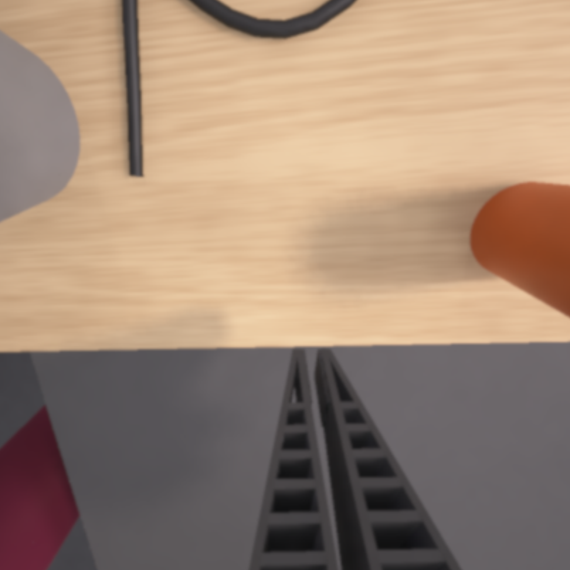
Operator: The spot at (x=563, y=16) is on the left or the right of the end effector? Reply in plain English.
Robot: Measured against the claw, the spot at (x=563, y=16) lies right.
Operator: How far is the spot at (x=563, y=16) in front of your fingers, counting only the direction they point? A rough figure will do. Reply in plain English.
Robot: Along the tool axis, the spot at (x=563, y=16) sits beyond the tool tip by 7 centimeters.
